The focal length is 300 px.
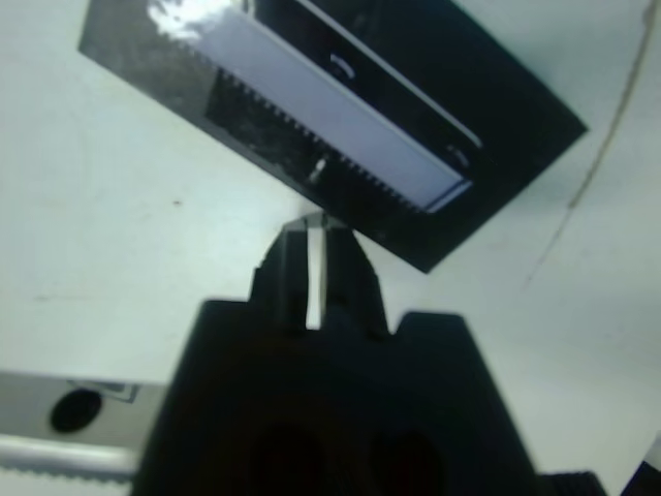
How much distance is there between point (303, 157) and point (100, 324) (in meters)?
0.150

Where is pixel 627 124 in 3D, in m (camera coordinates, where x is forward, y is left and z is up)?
(0.094, -0.101, 0.041)

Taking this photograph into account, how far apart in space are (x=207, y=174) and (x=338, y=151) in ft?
0.167

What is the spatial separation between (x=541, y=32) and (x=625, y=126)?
0.045 meters

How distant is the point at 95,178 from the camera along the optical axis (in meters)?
0.121

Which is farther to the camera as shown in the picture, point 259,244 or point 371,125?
point 259,244

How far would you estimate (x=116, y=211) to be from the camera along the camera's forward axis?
0.128 metres

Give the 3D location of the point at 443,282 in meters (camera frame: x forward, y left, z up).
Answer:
(0.130, -0.055, -0.014)

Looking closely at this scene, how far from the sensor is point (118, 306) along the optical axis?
15.8cm

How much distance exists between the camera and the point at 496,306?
0.439 feet

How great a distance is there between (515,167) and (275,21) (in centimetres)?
8.8

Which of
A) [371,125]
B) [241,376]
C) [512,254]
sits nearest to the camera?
[241,376]

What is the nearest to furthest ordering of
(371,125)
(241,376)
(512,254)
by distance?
1. (241,376)
2. (371,125)
3. (512,254)

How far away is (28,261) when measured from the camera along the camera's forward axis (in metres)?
0.147

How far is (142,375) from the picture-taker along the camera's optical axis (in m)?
0.191

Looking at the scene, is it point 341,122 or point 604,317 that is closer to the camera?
point 341,122

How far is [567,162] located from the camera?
0.330 ft

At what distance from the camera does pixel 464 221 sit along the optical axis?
0.114m

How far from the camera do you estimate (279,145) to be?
4.08 inches

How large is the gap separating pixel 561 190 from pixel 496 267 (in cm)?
3.5

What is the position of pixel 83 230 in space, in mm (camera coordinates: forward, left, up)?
(135, 103, 8)

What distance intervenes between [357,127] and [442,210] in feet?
0.143

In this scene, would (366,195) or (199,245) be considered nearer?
(366,195)
